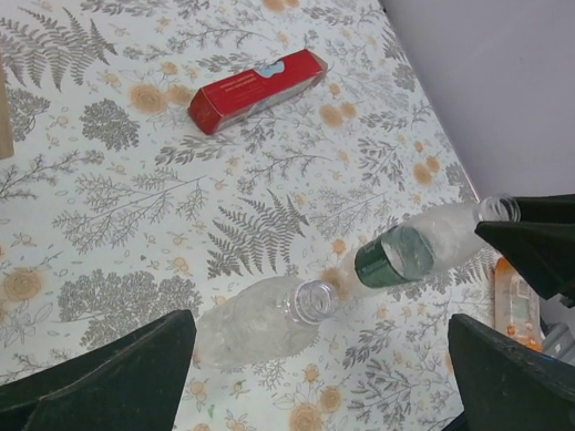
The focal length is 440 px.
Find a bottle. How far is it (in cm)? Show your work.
Position in the image: (269, 321)
Edge pixels: (256, 283), (272, 359)
Size in the image = sqrt((272 - 256)^2 + (359 - 283)^2) = 78 px
True size: about 6.0 cm
Distance from the camera = focal length * true size / size in the image = 440 * 6.0 / 78 = 33.8 cm
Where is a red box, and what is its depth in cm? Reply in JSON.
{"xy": [225, 102], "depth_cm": 49.7}
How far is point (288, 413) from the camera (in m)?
0.474
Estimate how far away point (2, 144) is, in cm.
38.5
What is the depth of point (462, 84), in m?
0.784
